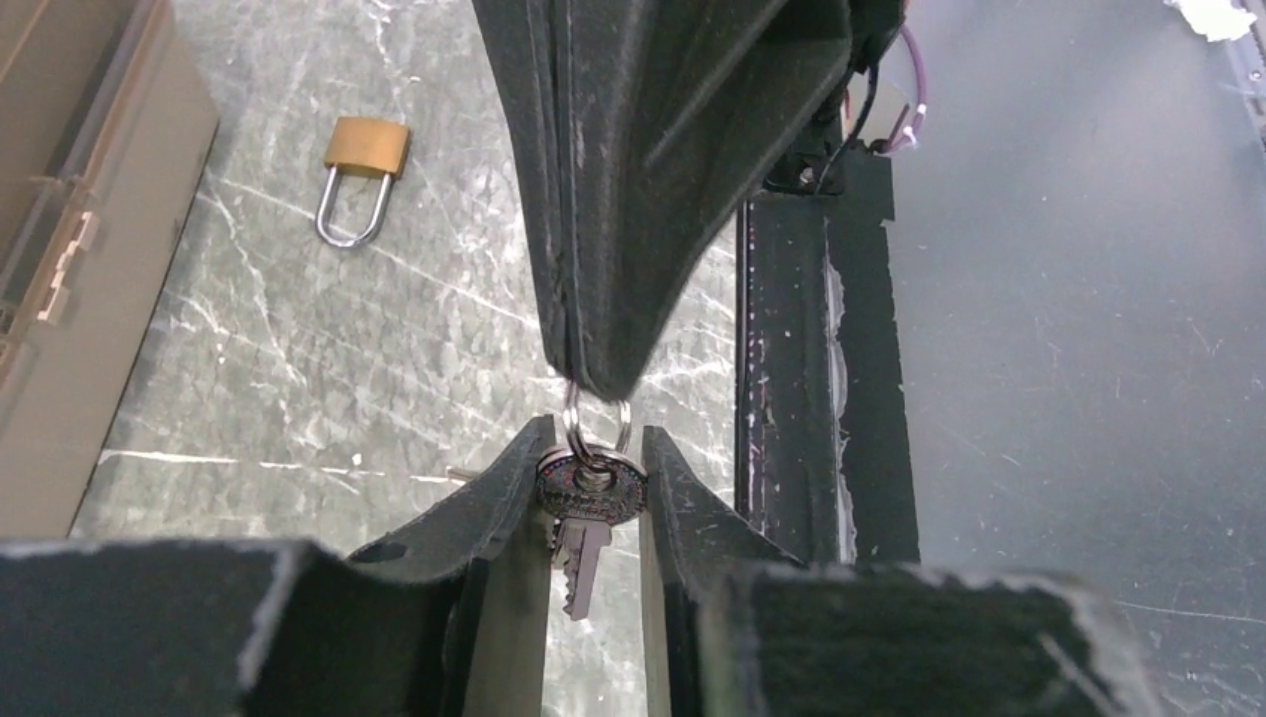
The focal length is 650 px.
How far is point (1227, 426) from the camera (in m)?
0.50
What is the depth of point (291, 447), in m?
0.43
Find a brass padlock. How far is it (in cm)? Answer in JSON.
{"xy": [366, 150], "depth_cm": 50.0}
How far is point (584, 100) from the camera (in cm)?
8.7
